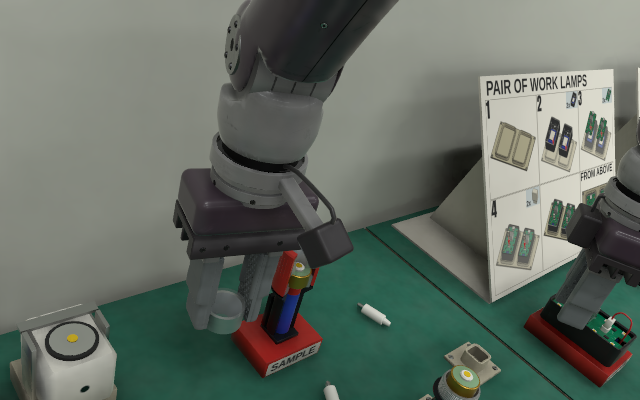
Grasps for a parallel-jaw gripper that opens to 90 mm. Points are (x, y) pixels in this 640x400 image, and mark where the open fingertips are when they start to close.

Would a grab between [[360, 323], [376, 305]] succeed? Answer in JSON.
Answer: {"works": true}

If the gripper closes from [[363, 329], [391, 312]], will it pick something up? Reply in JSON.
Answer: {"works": true}

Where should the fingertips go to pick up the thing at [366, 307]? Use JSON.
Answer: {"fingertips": [[367, 327], [378, 308]]}

